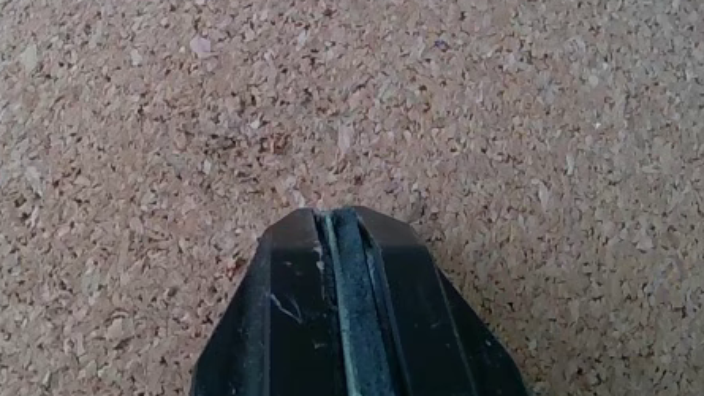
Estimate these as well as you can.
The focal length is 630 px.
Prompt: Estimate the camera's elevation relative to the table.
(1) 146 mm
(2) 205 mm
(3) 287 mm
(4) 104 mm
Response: 4

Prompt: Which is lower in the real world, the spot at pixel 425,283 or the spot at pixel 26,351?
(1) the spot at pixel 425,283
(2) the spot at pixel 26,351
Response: 2

